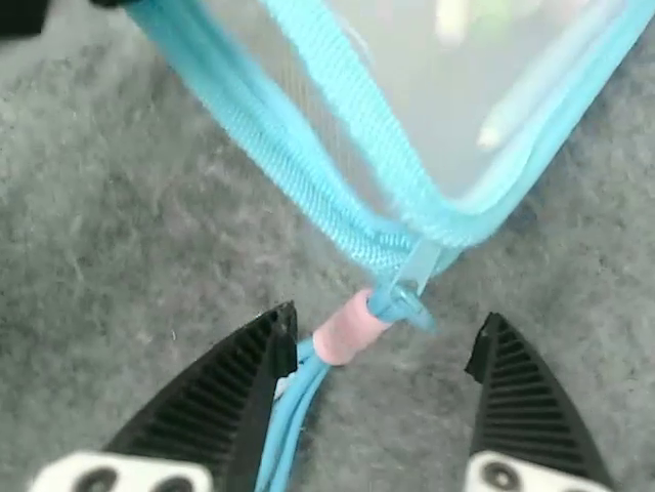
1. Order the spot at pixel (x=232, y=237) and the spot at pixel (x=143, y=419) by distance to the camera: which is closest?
the spot at pixel (x=143, y=419)
